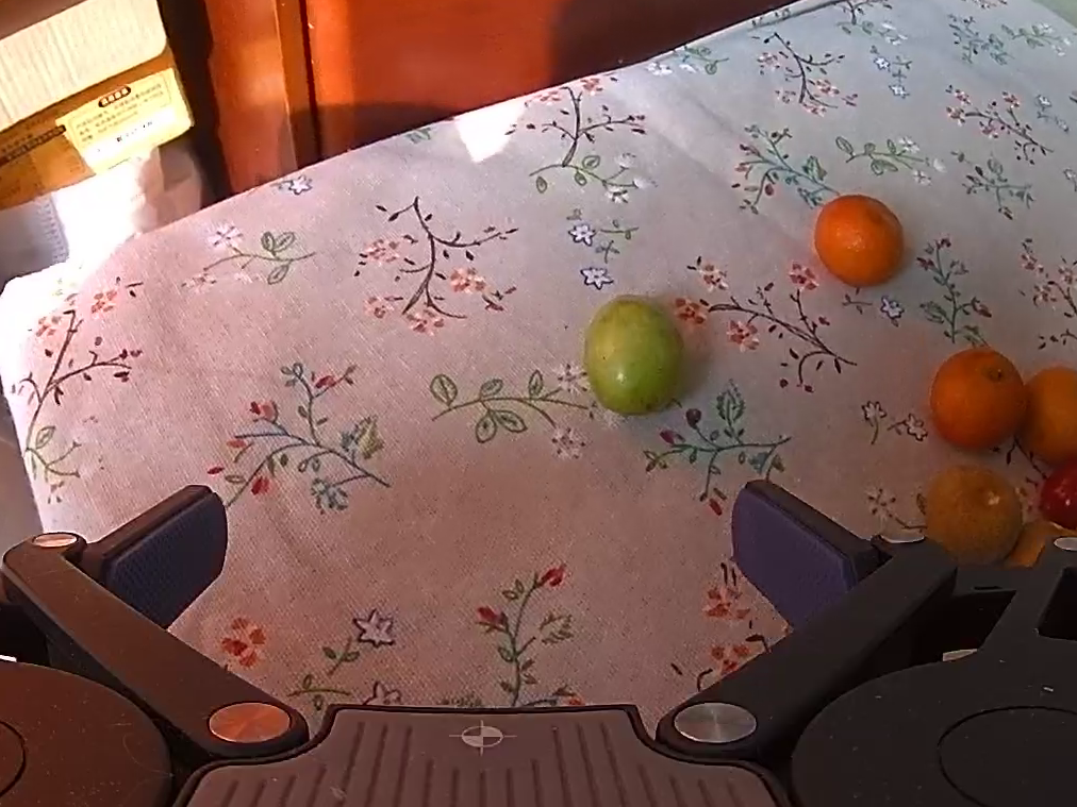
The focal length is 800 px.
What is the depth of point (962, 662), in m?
0.06
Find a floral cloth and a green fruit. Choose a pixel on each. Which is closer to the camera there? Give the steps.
Floral cloth: pixel (355, 350), depth ~ 22.4 cm
Green fruit: pixel (633, 354), depth ~ 20.2 cm
Compare the depths: 20.2 < 22.4
Closer to the camera: green fruit
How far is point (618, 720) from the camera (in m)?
0.06
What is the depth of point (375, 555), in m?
0.18
